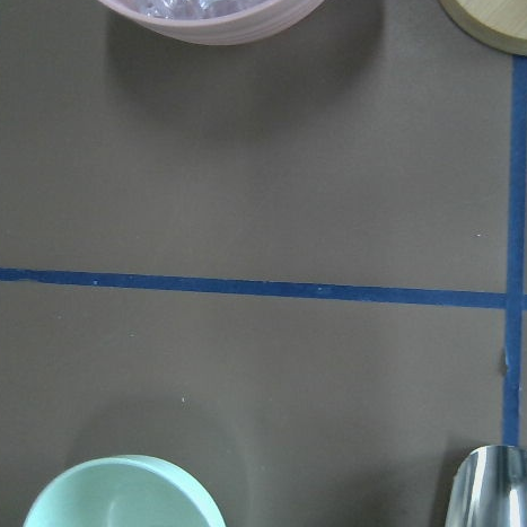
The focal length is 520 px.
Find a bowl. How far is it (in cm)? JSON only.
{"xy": [123, 490], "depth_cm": 35.5}
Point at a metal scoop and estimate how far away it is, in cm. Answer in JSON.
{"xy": [507, 486], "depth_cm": 31.0}
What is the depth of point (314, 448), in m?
0.35
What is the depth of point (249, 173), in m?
0.36
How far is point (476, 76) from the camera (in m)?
0.34
